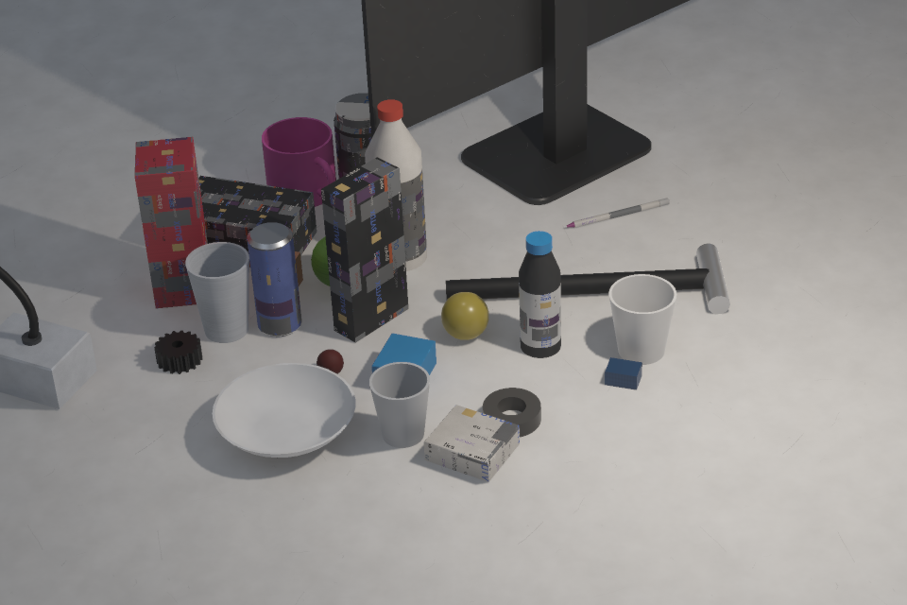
Give the depth of the pen located at (618, 213) relative to the camera. Use feet. Answer in JSON.
=> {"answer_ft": 8.2}
At what distance from the camera does the ball located at (331, 360) appear? Use feet. Answer in JSON.
=> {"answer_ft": 7.4}
Please tell me the depth of the box located at (169, 215) as seen from the camera. Use feet. Answer in JSON.
=> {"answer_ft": 7.6}
Depth of the point at (77, 525) from the viewer? Use feet. Answer in JSON.
=> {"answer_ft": 6.8}
Quick one: depth of the point at (778, 542)? Use feet. Answer in JSON.
=> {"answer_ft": 6.6}
Please tell me the depth of the point at (262, 222) as seen from the camera. Use feet. Answer in JSON.
=> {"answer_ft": 7.9}
Give me the depth of the point at (650, 324). Use feet. Answer in JSON.
=> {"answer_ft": 7.3}
Check if the point at (230, 314) is closer to camera than the point at (236, 55). Answer in JSON.
=> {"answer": true}
